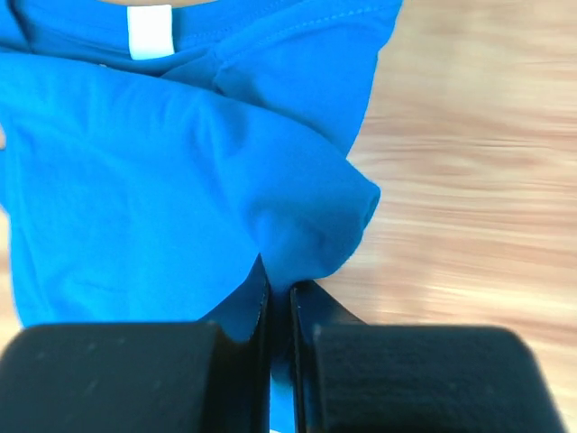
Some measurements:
1. Could you figure out which of point x=561, y=225 and point x=352, y=105 is farther away?
point x=561, y=225
2. What distance is there between point x=483, y=225 and point x=530, y=329? (in metres)
0.092 m
3. Find the depth of point x=566, y=111. (in metres)
0.199 m
4. In this picture, how far from the camera is point x=279, y=109? (in metres)
0.188 m
5. What distance separates point x=530, y=329 from the camera? (in metres)
0.245 m
6. Does point x=297, y=60 lie beyond 0.35 m of the camera?
no
7. Where along the depth axis is point x=483, y=225, counting from the camera? (in metres)
0.220 m
